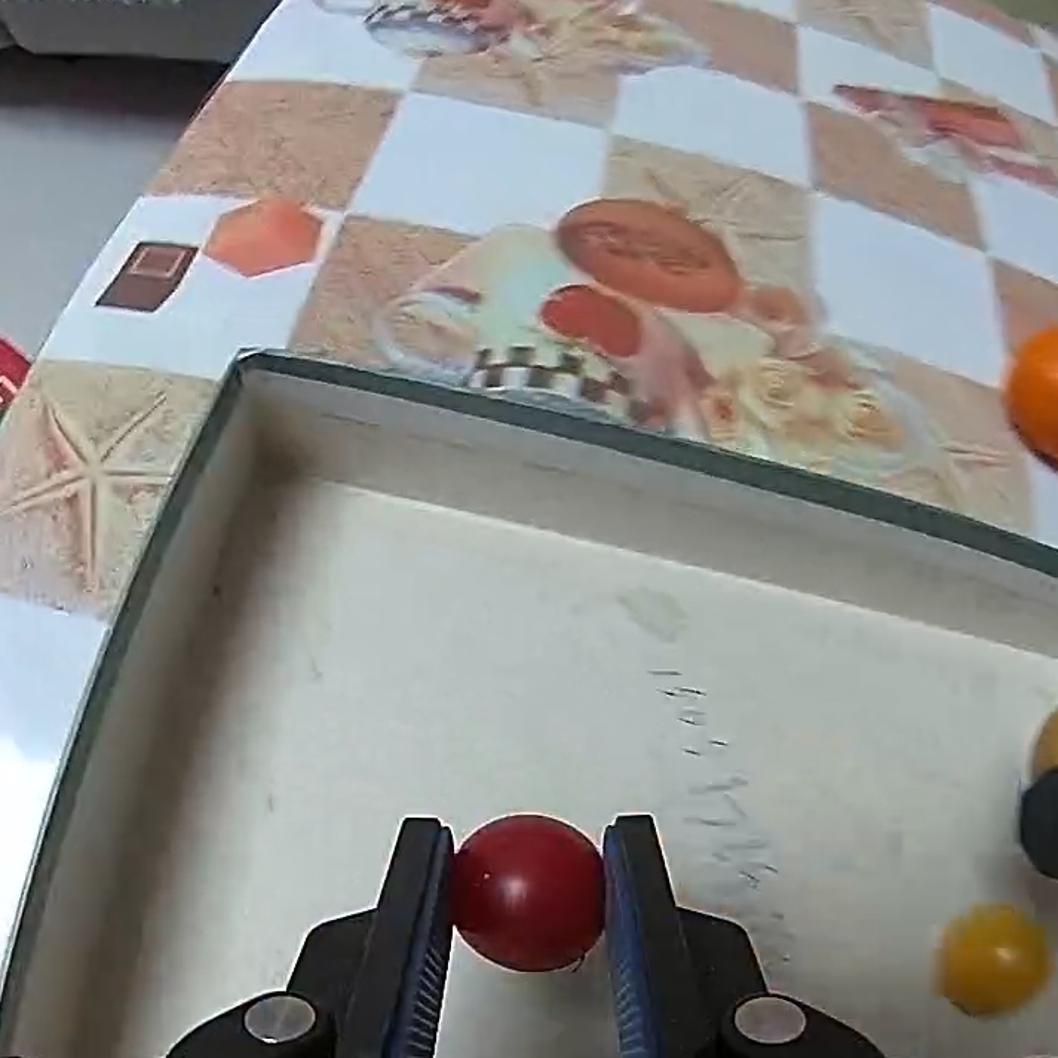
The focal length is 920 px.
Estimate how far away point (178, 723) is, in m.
0.160
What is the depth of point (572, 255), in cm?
23.1
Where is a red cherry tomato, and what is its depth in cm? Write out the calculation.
Position in the image: (527, 891)
Endpoints: (527, 813), (527, 972)
Span in pixels = 972 - 813 = 159 px
Physical span ~ 2.2 cm
Depth = focal length * physical span / span in pixels = 920 * 2.2 / 159 = 12.7 cm
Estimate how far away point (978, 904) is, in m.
0.168
